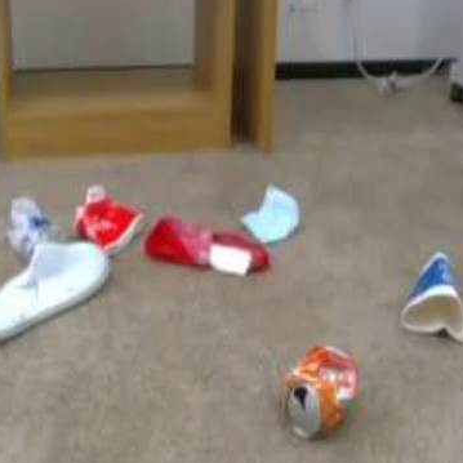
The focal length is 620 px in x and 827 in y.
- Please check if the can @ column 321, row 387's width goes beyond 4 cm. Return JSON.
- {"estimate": true}
